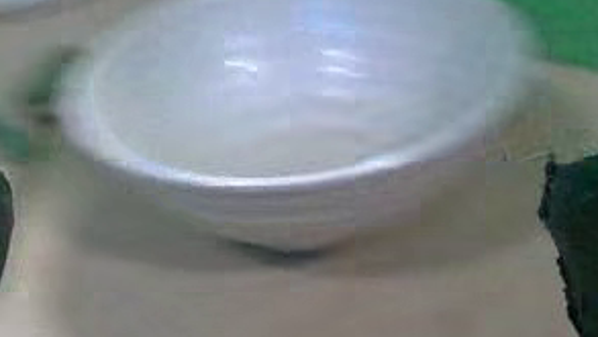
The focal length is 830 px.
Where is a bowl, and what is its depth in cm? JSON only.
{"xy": [290, 109], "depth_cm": 33.7}
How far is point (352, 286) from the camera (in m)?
0.27
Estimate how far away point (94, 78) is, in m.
0.31
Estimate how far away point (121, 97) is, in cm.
31.4
